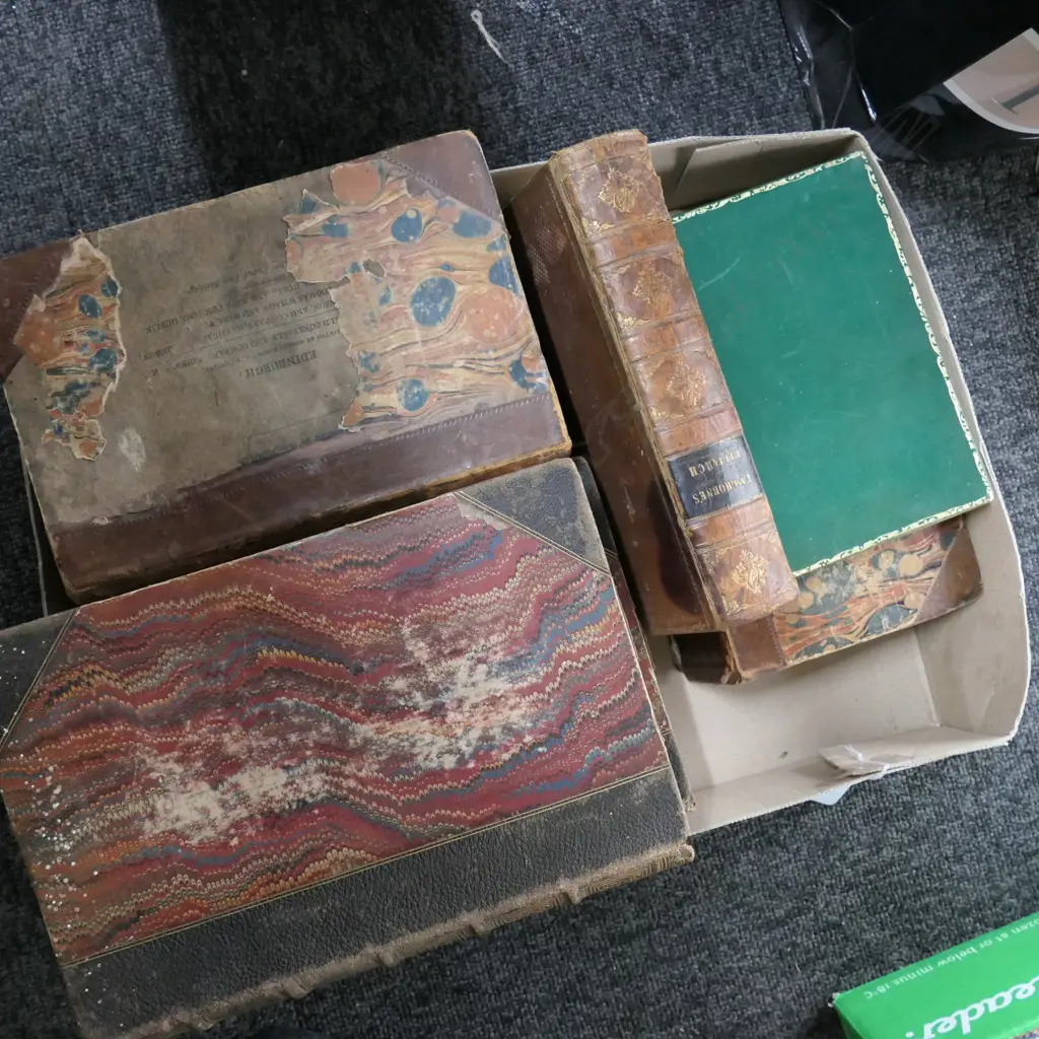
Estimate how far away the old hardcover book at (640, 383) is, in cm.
60.7
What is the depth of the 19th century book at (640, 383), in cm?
60.7
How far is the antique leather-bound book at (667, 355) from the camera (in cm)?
60.7
